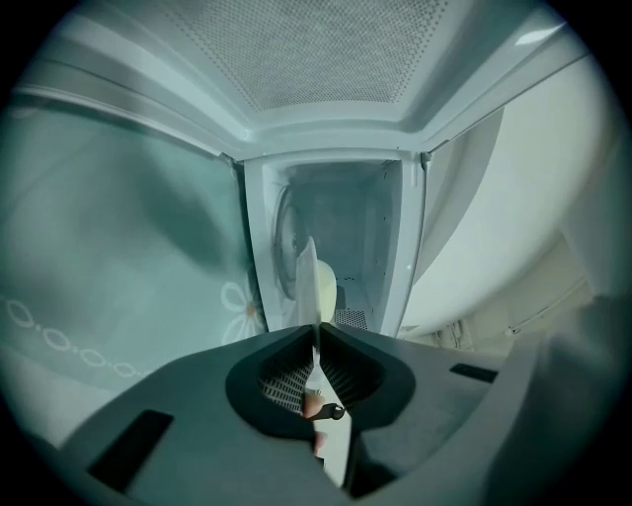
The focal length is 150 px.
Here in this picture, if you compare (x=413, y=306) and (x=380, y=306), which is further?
(x=413, y=306)

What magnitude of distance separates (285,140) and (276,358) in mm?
181

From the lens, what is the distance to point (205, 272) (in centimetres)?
14.6

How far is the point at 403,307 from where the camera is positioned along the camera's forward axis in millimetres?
207

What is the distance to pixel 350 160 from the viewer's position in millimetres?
167

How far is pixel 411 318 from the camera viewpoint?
4.762 feet

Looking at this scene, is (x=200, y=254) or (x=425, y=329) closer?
(x=200, y=254)

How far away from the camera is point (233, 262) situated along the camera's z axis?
19.6 centimetres

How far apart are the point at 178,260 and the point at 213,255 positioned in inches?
1.92

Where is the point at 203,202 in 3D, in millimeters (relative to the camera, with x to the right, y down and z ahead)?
(-124, -56, 138)

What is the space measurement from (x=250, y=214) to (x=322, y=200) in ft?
0.852

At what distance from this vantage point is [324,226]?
438 mm

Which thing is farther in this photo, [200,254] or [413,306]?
[413,306]

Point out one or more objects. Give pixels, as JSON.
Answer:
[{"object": "round tray", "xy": [284, 248]}]

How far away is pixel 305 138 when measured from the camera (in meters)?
0.128

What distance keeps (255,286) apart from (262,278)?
4.2cm

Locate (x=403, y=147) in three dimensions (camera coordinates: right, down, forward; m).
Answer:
(0.095, -0.113, 0.127)

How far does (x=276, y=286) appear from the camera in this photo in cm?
23.0
